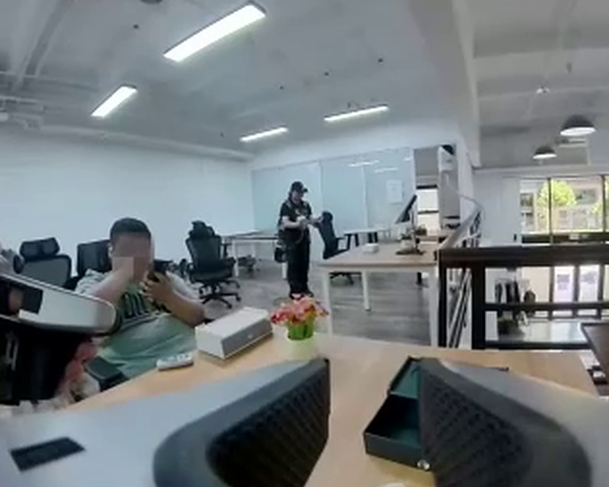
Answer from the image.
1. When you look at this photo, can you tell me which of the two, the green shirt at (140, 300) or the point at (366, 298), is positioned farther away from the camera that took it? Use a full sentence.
Of the green shirt at (140, 300) and the point at (366, 298), the one farther from the camera is the point at (366, 298).
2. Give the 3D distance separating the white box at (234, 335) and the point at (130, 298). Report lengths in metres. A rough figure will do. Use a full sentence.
Taking depth into account, the white box at (234, 335) and the point at (130, 298) are 0.6 meters apart.
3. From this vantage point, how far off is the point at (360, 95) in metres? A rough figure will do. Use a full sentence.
From where the picture was taken, the point at (360, 95) is about 5.2 meters away.
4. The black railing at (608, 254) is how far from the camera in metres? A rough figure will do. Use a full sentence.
From the look of it, the black railing at (608, 254) is 0.7 meters from the camera.
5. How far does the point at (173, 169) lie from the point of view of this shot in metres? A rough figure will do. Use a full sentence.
In this image, the depth of the point at (173, 169) is roughly 6.0 meters.
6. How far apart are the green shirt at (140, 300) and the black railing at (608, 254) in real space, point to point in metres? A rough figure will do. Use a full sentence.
The estimated distance from the black railing at (608, 254) to the green shirt at (140, 300) is 1.9 meters.
